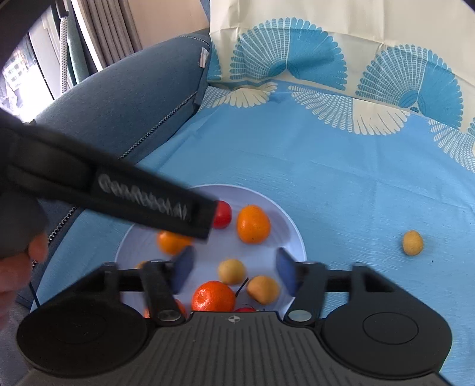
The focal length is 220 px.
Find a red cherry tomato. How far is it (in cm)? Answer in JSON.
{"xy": [223, 215], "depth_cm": 23.9}
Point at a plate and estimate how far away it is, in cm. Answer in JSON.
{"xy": [137, 247], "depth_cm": 23.2}
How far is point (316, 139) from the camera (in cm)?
33.2
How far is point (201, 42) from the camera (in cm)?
44.1
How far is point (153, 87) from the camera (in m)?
0.351
